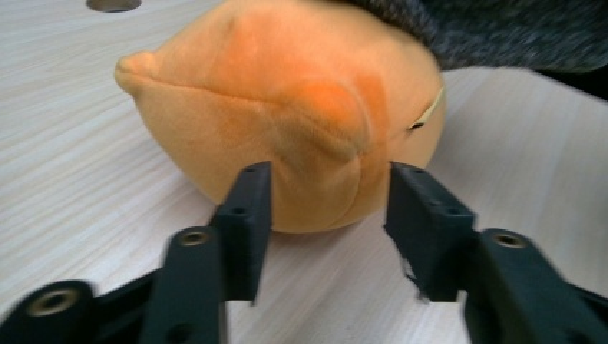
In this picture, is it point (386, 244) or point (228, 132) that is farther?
point (386, 244)

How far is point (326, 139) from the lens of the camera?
10.8 cm

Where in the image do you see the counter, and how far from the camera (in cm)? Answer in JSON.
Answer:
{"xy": [86, 178], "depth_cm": 17.1}

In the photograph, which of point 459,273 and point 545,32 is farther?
point 545,32

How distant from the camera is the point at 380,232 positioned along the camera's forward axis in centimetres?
17.3

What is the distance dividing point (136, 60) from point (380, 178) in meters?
0.10

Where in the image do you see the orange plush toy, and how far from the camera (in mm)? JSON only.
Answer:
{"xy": [287, 108], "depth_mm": 110}

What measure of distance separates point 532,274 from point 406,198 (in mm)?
36

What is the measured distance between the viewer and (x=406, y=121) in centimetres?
12.0

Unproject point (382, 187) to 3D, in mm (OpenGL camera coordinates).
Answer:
(29, -6, -117)

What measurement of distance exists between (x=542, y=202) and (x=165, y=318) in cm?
23.6

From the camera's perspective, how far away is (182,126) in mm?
128

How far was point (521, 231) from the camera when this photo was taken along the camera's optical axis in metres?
0.18

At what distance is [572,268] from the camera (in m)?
0.17

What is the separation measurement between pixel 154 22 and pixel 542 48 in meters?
0.31

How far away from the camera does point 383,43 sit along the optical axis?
0.413 feet

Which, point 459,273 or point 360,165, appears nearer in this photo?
point 459,273

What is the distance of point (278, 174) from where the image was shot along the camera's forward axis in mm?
106

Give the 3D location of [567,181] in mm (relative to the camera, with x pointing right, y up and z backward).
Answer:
(187, -6, -220)
